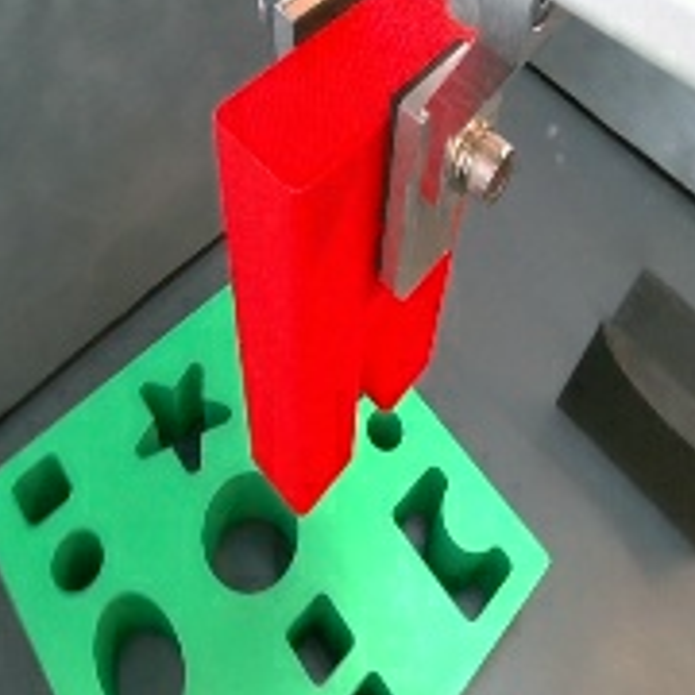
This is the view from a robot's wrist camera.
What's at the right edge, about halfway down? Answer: It's a dark block with a curved face.
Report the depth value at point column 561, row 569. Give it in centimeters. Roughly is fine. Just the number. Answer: 39
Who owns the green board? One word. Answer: Unknown
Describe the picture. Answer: A gripper holds a red block above a green board with holes of various shapes, on a dark grey surface with a dark block to the right.
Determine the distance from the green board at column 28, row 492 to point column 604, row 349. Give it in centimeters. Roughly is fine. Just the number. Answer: 35
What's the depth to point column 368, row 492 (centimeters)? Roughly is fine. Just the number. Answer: 35
